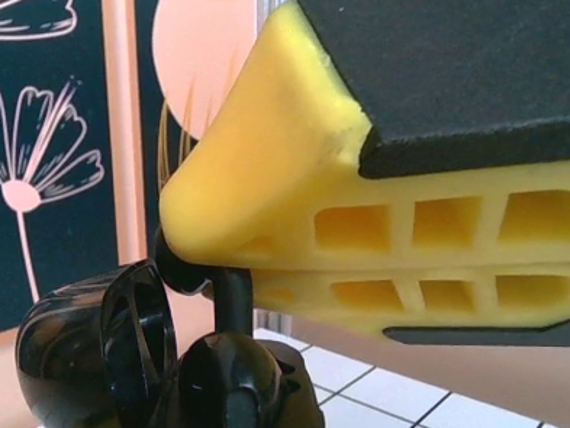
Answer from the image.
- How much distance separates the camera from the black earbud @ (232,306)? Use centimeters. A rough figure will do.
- ~9cm
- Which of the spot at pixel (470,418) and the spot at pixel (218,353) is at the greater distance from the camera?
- The spot at pixel (470,418)
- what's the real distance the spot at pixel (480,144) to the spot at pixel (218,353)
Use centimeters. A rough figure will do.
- ~4cm
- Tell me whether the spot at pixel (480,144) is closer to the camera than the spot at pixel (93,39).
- Yes
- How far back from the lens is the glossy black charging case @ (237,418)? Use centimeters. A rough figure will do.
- ~7cm
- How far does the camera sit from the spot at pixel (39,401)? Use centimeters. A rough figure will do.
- ~7cm
